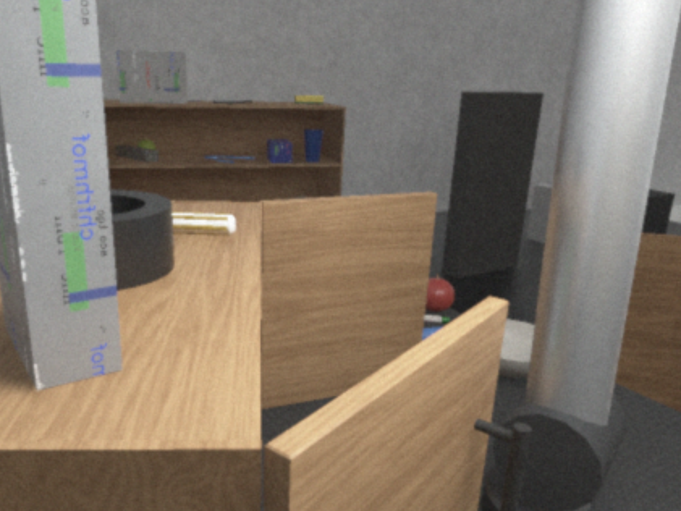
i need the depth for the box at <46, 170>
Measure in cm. approximately 24.7 cm
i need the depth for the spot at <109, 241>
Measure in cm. approximately 27.1 cm
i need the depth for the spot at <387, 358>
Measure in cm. approximately 82.8 cm
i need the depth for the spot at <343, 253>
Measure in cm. approximately 75.2 cm
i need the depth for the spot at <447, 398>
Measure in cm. approximately 36.3 cm
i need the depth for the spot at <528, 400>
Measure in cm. approximately 56.7 cm
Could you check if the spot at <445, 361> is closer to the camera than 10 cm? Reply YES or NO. NO
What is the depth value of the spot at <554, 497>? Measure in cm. approximately 54.1 cm
